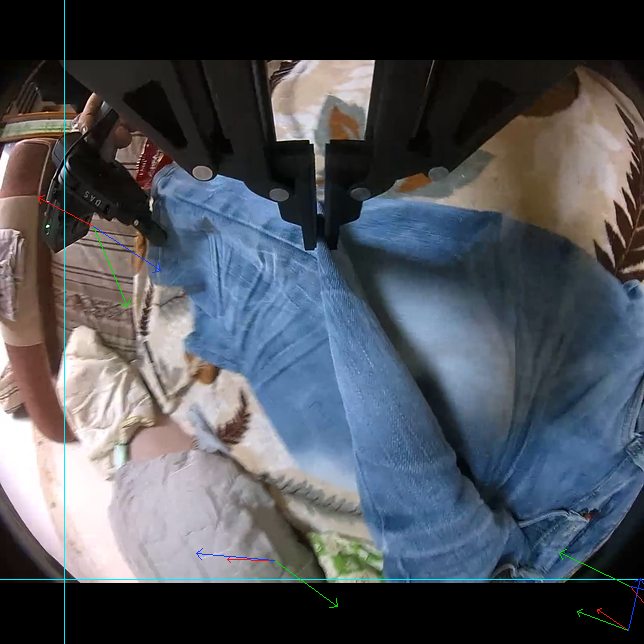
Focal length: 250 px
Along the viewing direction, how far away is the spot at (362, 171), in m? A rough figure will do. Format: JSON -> {"result_m": 0.07}
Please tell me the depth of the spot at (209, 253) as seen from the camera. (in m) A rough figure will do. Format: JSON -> {"result_m": 0.23}
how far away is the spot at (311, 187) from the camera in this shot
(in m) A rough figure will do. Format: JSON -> {"result_m": 0.08}
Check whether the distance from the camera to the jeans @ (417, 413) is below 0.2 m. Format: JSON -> {"result": true}
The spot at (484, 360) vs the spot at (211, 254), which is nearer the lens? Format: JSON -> {"result": "spot at (484, 360)"}
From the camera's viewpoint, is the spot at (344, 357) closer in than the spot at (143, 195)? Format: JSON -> {"result": true}
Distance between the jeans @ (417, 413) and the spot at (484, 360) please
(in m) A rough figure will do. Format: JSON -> {"result_m": 0.05}
